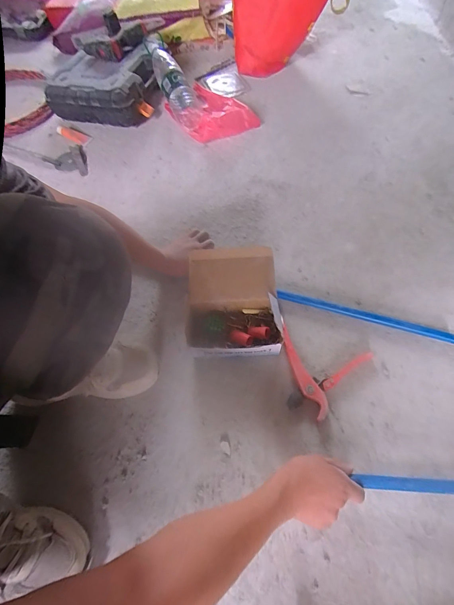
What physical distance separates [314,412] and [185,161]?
2.684 feet

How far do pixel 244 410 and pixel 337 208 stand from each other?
1.925 ft

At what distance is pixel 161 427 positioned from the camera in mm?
577

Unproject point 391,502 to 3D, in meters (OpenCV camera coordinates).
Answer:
(0.272, 0.330, 0.497)

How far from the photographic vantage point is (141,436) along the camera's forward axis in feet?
1.863

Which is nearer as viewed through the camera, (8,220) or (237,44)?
(8,220)

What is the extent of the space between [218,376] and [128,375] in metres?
0.178

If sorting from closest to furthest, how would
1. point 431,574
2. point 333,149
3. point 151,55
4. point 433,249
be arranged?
point 431,574 → point 433,249 → point 333,149 → point 151,55

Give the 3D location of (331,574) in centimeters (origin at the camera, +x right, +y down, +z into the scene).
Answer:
(16.0, 41.9, 46.4)

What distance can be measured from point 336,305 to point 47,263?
23.34 inches

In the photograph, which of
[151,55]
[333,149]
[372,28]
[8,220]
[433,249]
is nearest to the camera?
[8,220]

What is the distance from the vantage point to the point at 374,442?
21.57 inches

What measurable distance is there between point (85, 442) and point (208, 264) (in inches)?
16.50

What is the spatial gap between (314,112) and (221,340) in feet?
3.048

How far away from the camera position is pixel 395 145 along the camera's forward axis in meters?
0.928

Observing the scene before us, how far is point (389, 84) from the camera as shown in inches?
44.47

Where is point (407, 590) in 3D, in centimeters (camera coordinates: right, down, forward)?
(26.8, 42.7, 44.8)

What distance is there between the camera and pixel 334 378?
0.607 metres

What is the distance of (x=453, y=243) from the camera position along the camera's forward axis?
0.744m

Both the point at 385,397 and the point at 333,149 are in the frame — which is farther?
the point at 333,149

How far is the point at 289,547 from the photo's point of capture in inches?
18.99

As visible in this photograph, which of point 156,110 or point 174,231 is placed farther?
point 156,110

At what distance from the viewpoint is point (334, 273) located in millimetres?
726
